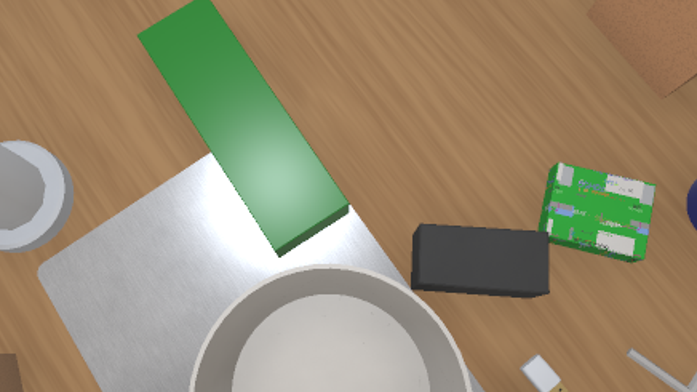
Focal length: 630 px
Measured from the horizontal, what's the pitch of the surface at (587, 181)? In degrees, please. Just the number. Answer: 0
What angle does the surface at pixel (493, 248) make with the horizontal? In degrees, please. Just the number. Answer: 0
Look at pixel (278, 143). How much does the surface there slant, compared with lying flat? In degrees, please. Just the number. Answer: 0
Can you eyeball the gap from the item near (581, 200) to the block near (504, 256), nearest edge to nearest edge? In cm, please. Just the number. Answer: 0.6
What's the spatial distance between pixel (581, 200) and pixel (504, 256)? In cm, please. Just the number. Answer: 8.4
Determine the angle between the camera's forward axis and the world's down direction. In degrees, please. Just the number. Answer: 14
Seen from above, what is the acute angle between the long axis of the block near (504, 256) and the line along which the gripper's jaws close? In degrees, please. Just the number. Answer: 3
